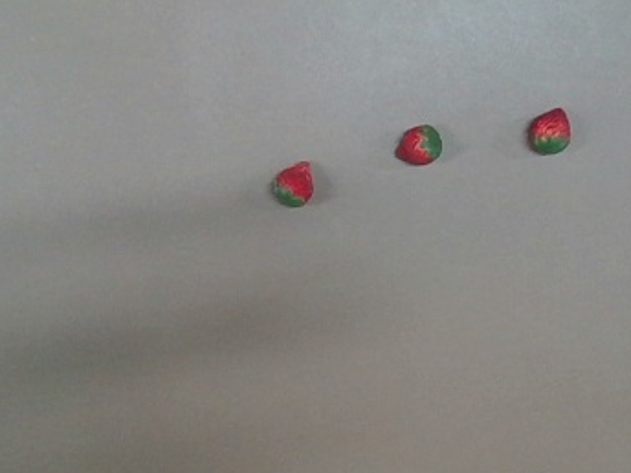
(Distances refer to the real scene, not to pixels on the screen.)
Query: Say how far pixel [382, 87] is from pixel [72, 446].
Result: Taking depth into account, pixel [382, 87] and pixel [72, 446] are 42.1 cm apart.
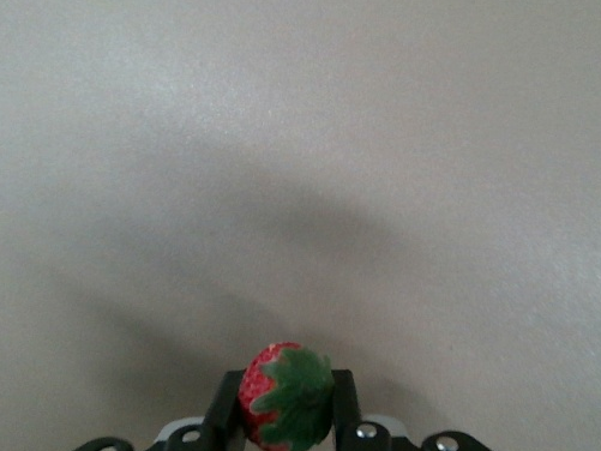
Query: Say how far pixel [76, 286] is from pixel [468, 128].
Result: Taking depth into account, pixel [76, 286] and pixel [468, 128] are 18.6 cm apart.
